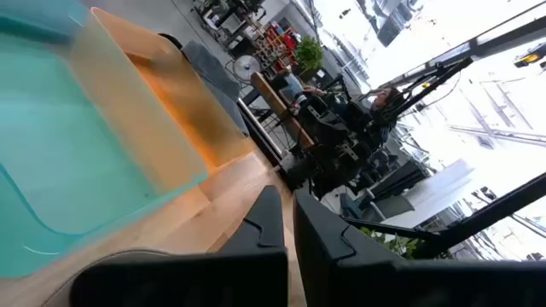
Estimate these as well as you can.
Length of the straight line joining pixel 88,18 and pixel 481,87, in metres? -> about 4.526 m
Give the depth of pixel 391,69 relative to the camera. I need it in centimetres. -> about 428.8 cm
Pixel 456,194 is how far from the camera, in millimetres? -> about 3609 mm
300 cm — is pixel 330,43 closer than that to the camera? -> no
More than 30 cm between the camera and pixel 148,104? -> yes
